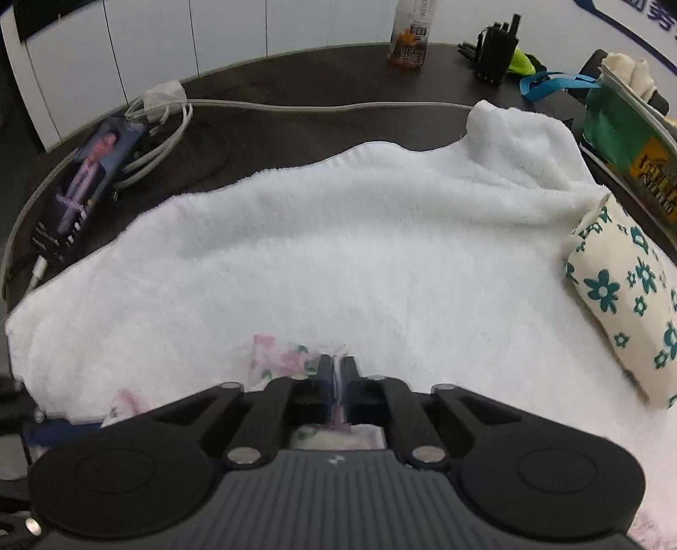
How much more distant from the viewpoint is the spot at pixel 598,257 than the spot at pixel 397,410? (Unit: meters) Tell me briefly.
About 0.098 m further away.
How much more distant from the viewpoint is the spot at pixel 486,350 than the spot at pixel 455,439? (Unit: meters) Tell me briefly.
About 0.118 m further away.
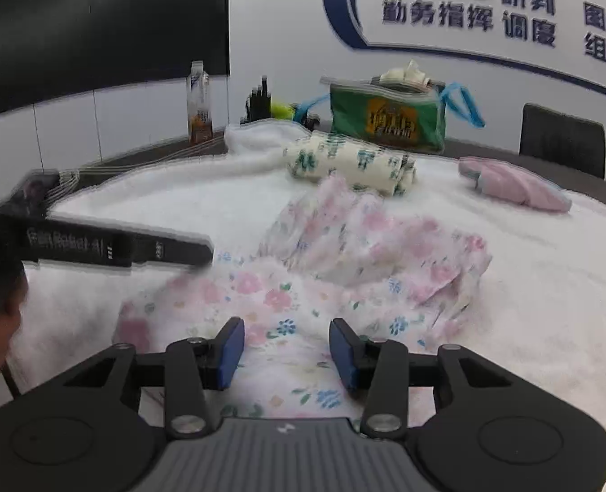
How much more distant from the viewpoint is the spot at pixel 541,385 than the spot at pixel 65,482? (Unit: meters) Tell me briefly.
About 0.116 m further away.
